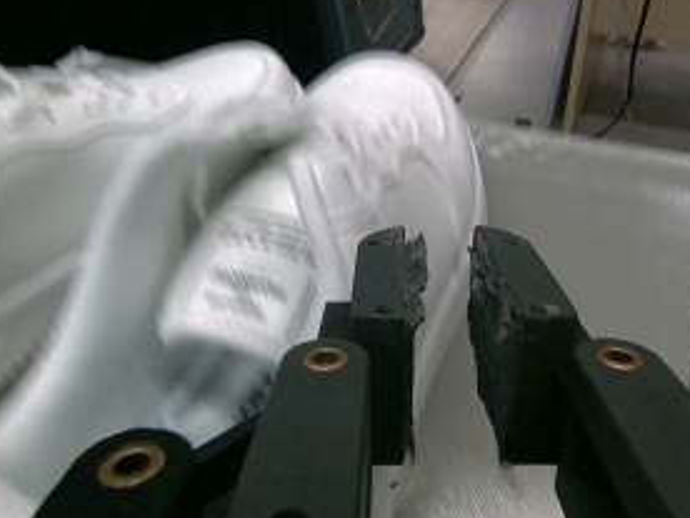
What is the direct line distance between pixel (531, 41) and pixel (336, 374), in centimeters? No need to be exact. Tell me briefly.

distance from pixel (531, 41) to pixel (336, 374) is roughly 212 cm

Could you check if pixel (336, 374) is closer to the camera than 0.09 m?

yes

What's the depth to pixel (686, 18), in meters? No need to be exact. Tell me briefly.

The distance between the lens and pixel (686, 18) is 1.15 m.

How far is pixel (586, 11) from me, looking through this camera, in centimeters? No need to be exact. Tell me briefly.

In camera coordinates, pixel (586, 11) has a depth of 124 cm.

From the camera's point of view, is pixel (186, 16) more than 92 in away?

no

